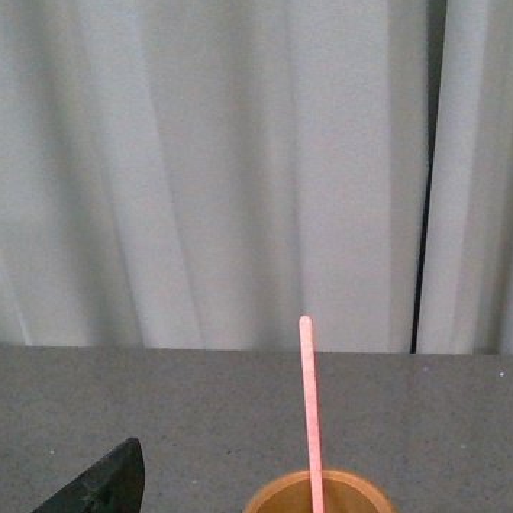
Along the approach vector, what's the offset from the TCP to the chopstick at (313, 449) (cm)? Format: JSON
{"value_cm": 15.9}
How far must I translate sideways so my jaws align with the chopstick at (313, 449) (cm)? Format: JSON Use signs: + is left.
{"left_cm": 1.3}
